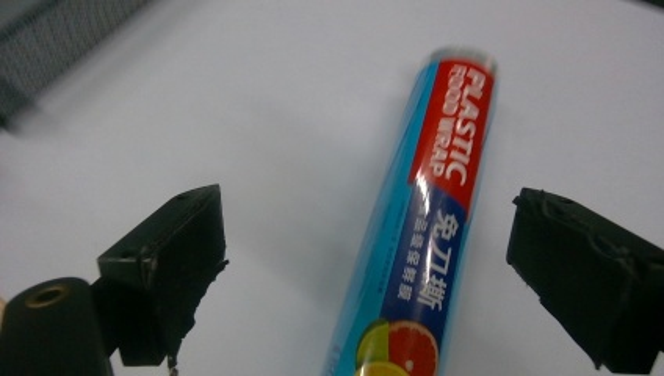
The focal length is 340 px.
> Could you work out the distance between the roll near (426, 227) and the spot at pixel (501, 22)? Use cm. Return JSON.
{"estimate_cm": 24.8}
> Quick check: how far is the spot at pixel (185, 27) from the spot at pixel (321, 190)? Use cm. Return JSON.
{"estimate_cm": 20.0}
> Estimate the distance from the camera to the spot at pixel (417, 326). Use cm. Return JSON.
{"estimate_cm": 16.0}
> How far is the spot at pixel (245, 169) to the spot at pixel (437, 33)? Use cm. Return JSON.
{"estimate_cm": 21.3}
> From where this photo was taken, how far away is the roll near (426, 227)? Use cm. Return JSON.
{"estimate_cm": 18.0}
> How far away from the viewer does the spot at pixel (437, 33) sit? Use cm. Return JSON.
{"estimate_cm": 30.9}
